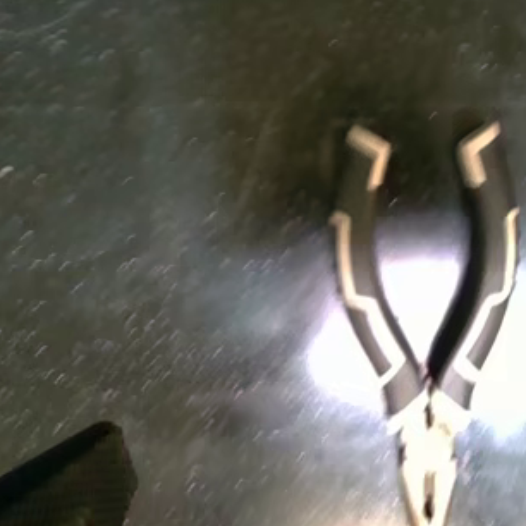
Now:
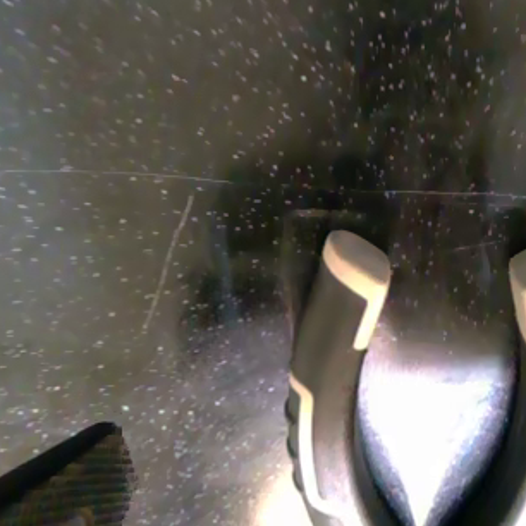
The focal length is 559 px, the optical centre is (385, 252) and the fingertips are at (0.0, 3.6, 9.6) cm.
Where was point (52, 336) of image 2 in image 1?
[184, 211]
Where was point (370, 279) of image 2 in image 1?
[375, 144]
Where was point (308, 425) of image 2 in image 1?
[346, 239]
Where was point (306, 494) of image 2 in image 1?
[346, 295]
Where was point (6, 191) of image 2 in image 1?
[164, 118]
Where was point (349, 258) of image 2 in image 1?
[363, 136]
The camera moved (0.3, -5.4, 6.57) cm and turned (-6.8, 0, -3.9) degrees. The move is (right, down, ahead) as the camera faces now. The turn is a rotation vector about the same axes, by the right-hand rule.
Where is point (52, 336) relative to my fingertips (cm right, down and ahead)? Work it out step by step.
In image 1: (184, 211)
Lens distortion: small
With the camera's turn undone = (184, 211) rotated by (6.8, 0, 3.9) degrees = (186, 130)
Disparity in y = 130 - 336 = -206 px
Pixels from centre = 130 - 252 = -122 px
Depth = (focal length * move down - pixels from centre * move ahead) / disparity = (559 * (-5.4) - (-122) * 6.57) / (-206) = (-3018.6 - (-801.54)) / (-206) = -2217.06 / (-206) = 10.8 cm
Right of the camera = (x - centre x) * depth / focal length = (52 - 385) * 10.8 / 559 = -6.4 cm
Down from the camera = (y - centre y) * depth / focal length = (336 - 252) * 10.8 / 559 = 1.6 cm
Offset = (right, down, depth) - fingertips = (-6.4, 1.6, 10.8) - (0.0, 3.6, 9.6) = (-6.4, -2.0, 1.2) cm
Between the fingers? no
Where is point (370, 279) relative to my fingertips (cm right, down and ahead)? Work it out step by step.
In image 1: (375, 144)
Lens distortion: small
With the camera's turn undone = (375, 144) rotated by (6.8, 0, 3.9) degrees = (385, 73)
Disparity in y = 73 - 279 = -206 px
Pixels from centre = 73 - 252 = -179 px
Depth = (focal length * move down - pixels from centre * move ahead) / disparity = (559 * (-5.4) - (-179) * 6.57) / (-206) = (-3018.6 - (-1176.03)) / (-206) = -1842.57 / (-206) = 8.9 cm
Right of the camera = (x - centre x) * depth / focal length = (370 - 385) * 8.9 / 559 = -0.2 cm
Down from the camera = (y - centre y) * depth / focal length = (279 - 252) * 8.9 / 559 = 0.4 cm
Offset = (right, down, depth) - fingertips = (-0.2, 0.4, 8.9) - (0.0, 3.6, 9.6) = (-0.2, -3.2, -0.7) cm
Between the fingers? no
